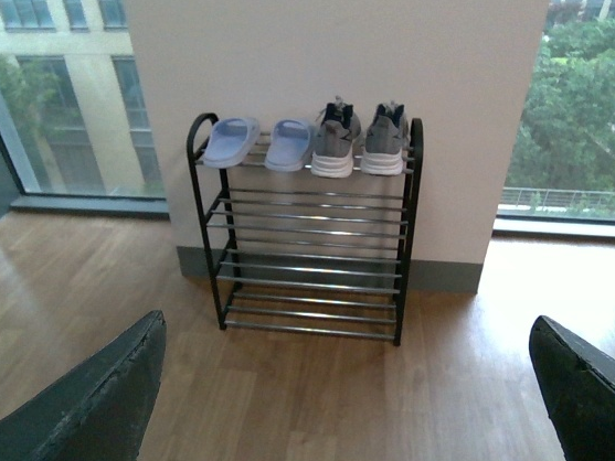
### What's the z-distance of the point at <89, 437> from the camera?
~71 mm

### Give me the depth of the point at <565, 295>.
~1291 mm

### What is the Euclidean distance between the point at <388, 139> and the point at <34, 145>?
~1471 mm

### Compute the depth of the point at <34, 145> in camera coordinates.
~1714 mm

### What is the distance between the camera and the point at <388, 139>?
~927 mm

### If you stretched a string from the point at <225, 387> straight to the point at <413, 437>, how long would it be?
~462 mm

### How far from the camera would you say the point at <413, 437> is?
~963 mm

